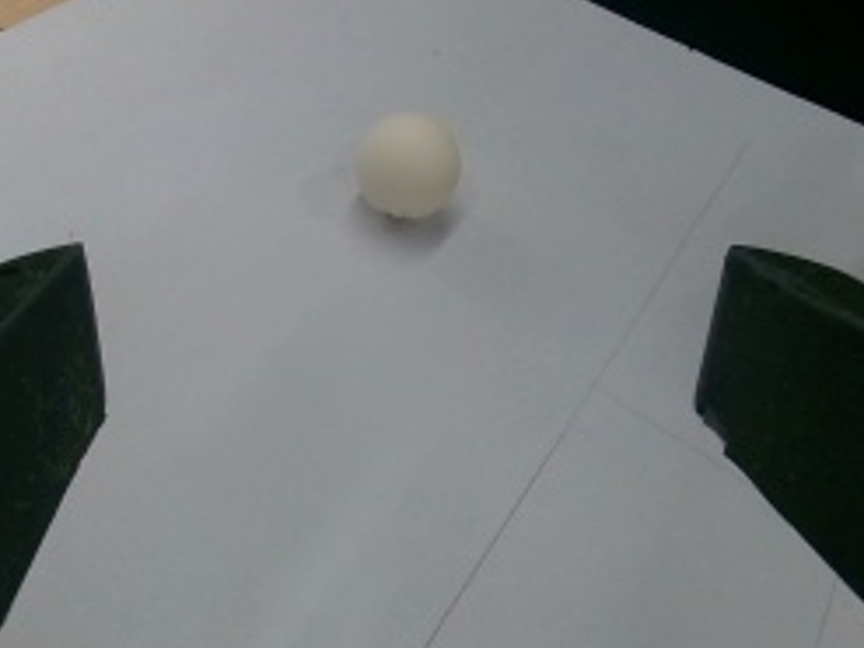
Depth to the ball @ column 411, row 162, please.
Options: 431 mm | 275 mm
275 mm
Let's figure out how wide the ball @ column 411, row 162 is.
Options: 39 mm | 20 mm
39 mm
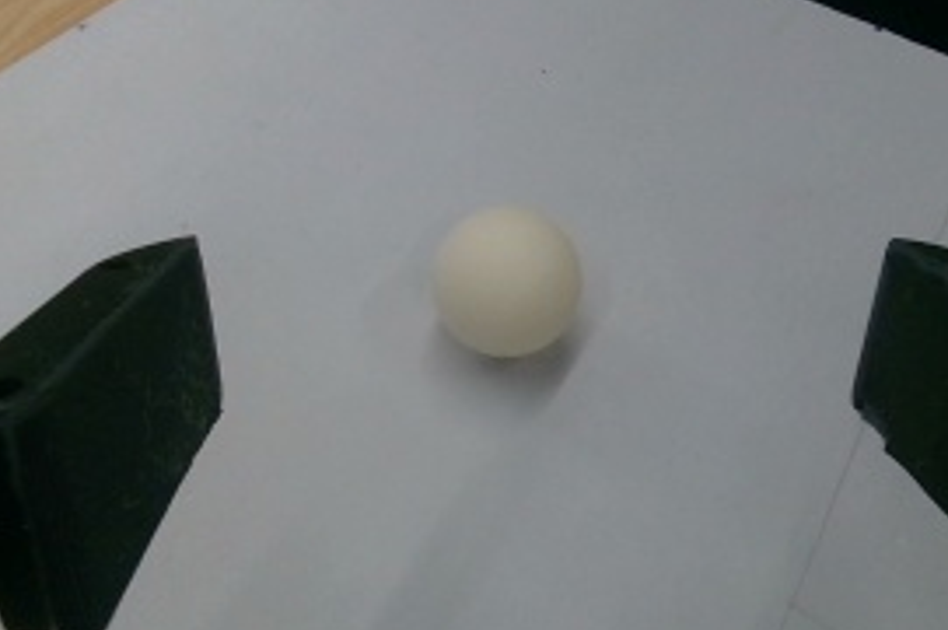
Depth to the ball @ column 505, row 281, please.
Options: 327 mm | 186 mm
186 mm
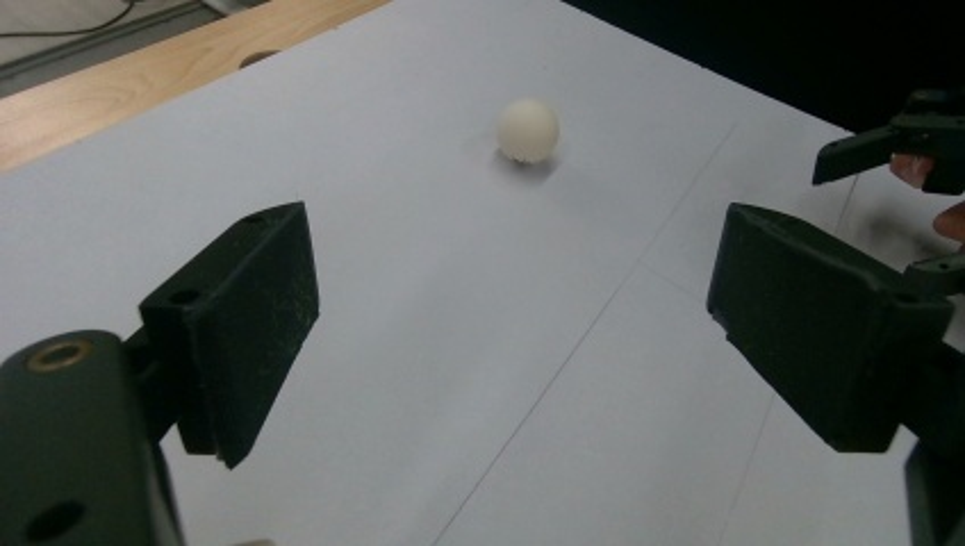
Depth to the egg @ column 526, row 128, please.
Options: 588 mm | 298 mm
298 mm
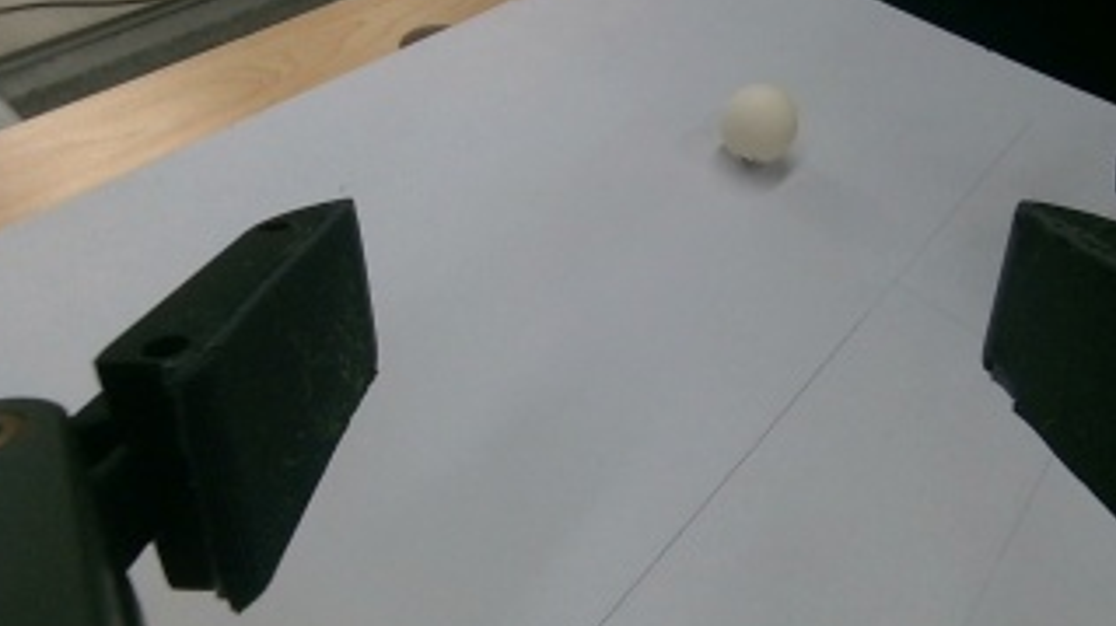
Depth to the small white egg @ column 757, row 120, please.
Options: 261 mm | 125 mm | 377 mm | 181 mm
377 mm
